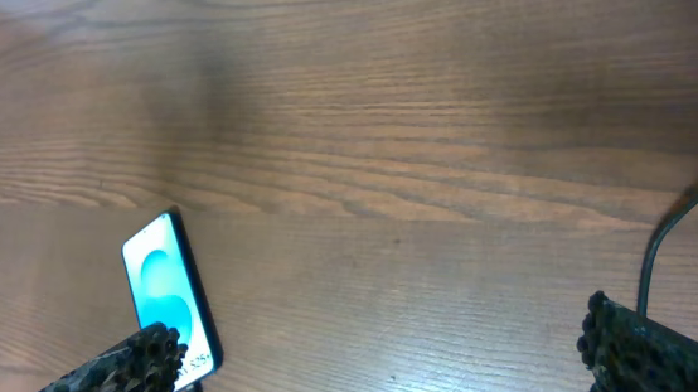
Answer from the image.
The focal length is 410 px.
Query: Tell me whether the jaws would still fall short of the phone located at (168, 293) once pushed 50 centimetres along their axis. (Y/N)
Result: N
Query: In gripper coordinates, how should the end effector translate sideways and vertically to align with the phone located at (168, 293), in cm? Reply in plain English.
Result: You'd move 18.0 centimetres to the left and 16.3 centimetres down.
